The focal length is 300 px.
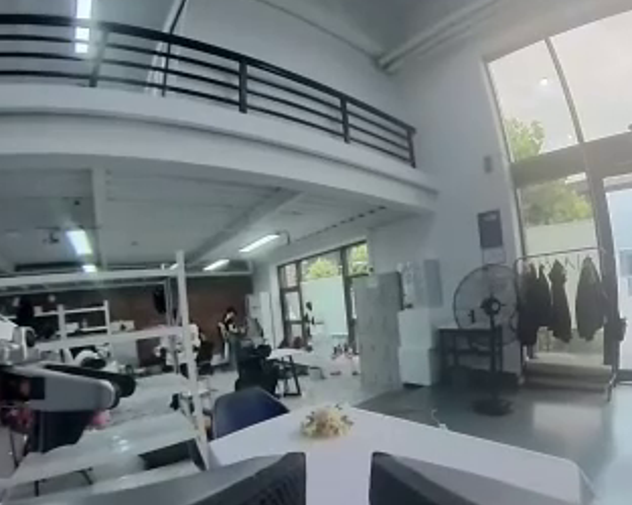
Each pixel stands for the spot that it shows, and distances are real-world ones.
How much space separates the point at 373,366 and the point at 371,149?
10.511ft

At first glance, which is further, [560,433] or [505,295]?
[505,295]

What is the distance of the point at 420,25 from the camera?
4.253m

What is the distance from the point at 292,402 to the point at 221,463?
12.542 feet

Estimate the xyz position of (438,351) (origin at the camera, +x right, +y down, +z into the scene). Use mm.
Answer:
(1669, 1325, 3784)

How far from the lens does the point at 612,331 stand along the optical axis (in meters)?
2.389

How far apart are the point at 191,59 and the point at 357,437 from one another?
335.8 centimetres

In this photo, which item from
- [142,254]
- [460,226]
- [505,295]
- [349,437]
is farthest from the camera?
[142,254]

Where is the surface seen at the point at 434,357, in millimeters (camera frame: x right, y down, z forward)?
(1588, 1386, 3717)

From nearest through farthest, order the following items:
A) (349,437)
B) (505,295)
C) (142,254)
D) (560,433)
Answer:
(349,437) < (560,433) < (505,295) < (142,254)

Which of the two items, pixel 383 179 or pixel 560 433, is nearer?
pixel 560 433

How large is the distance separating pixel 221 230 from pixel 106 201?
2.072m

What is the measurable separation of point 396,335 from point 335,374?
6.298 ft

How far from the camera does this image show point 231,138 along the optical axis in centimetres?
258.4

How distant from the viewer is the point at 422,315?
3.842 metres

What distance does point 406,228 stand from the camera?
4683 mm

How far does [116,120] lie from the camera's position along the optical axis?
2.041 metres

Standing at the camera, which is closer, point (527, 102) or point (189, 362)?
point (189, 362)

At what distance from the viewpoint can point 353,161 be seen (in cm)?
328.5

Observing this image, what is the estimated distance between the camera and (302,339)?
581.3 cm

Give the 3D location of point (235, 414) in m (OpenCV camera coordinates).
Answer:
(-0.434, 0.835, 1.435)

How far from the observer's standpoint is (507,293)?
10.736 feet

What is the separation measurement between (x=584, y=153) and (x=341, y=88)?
10.429 ft
